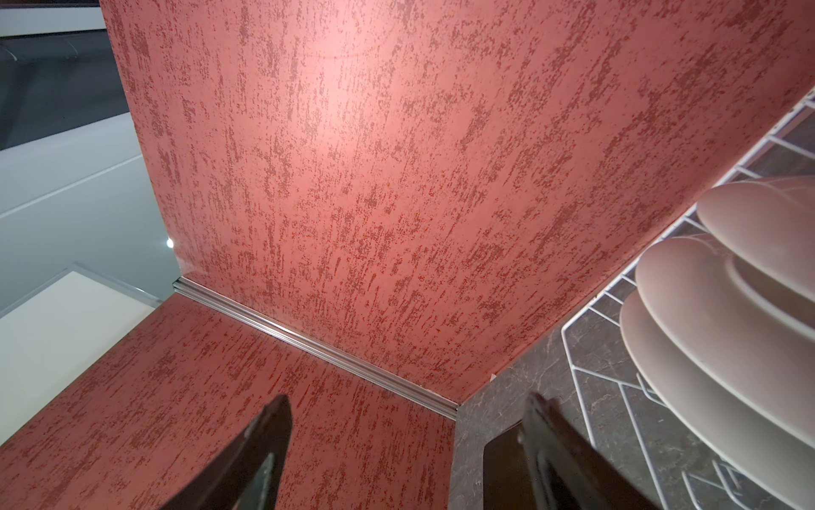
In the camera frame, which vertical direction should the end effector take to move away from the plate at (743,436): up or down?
Up.

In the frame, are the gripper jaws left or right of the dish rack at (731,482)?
Left.

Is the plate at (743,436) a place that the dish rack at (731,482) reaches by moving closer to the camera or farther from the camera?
Closer.

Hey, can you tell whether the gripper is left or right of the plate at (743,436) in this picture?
Left.

